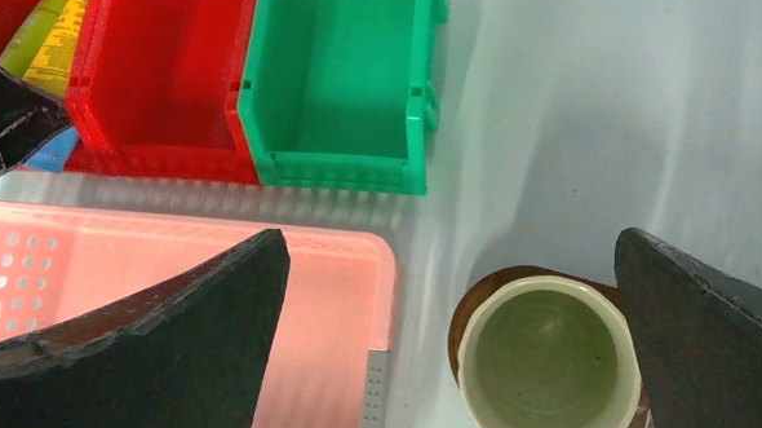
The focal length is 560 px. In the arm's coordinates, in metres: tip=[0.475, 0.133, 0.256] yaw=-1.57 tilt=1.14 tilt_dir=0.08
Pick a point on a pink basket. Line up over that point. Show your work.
Pink basket: at (48, 260)
Spot straight below the gripper: (507, 283)
Offset right in the picture ≈ -0.343 m
Offset up in the picture ≈ 0.019 m
Picture right, in the arm's axes = (cos(yaw), sin(yaw)) = (cos(-1.57), sin(-1.57)) = (0.001, -1.000)
Picture up, in the arm's axes = (-sin(yaw), cos(yaw)) = (1.000, 0.001)
Move = offset right * picture right + offset up * picture up = -0.343 * (0.001, -1.000) + 0.019 * (1.000, 0.001) = (0.019, 0.343) m
Target = tip + move = (0.475, 0.133) + (0.019, 0.343) = (0.494, 0.476) m
Distance to move = sqrt(0.019^2 + 0.343^2) = 0.344 m
Lined up before moving (within 0.02 m)? 0.344 >= 0.02, so no
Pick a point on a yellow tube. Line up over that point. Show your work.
Yellow tube: at (52, 66)
Spot straight below the gripper: (507, 283)
Offset right in the picture ≈ -0.339 m
Offset up in the picture ≈ 0.163 m
Picture right, in the arm's axes = (cos(yaw), sin(yaw)) = (cos(-1.57), sin(-1.57)) = (0.001, -1.000)
Picture up, in the arm's axes = (-sin(yaw), cos(yaw)) = (1.000, 0.001)
Move = offset right * picture right + offset up * picture up = -0.339 * (0.001, -1.000) + 0.163 * (1.000, 0.001) = (0.163, 0.339) m
Target = tip + move = (0.475, 0.133) + (0.163, 0.339) = (0.638, 0.472) m
Distance to move = sqrt(0.163^2 + 0.339^2) = 0.376 m
Lined up before moving (within 0.02 m)? 0.376 >= 0.02, so no
